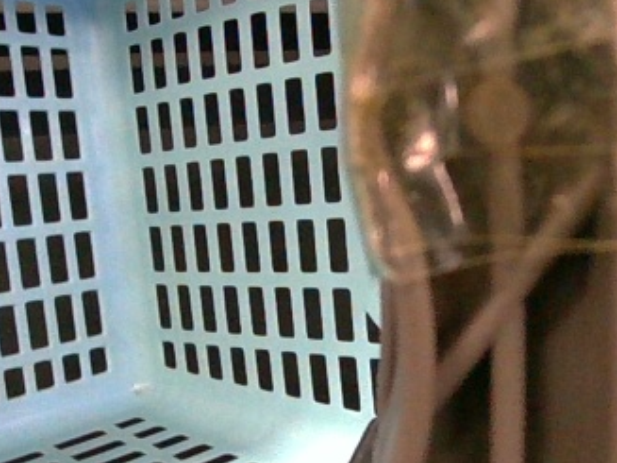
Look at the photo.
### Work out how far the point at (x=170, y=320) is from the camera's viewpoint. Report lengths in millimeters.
347 mm

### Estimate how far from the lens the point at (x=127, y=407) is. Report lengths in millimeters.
339 mm

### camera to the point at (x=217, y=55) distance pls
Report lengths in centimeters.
29.3 cm

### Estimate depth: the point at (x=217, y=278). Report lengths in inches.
12.4 in

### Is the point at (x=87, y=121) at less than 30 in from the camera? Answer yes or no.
yes

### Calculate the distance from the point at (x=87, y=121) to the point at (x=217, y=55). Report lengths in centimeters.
7.2 cm

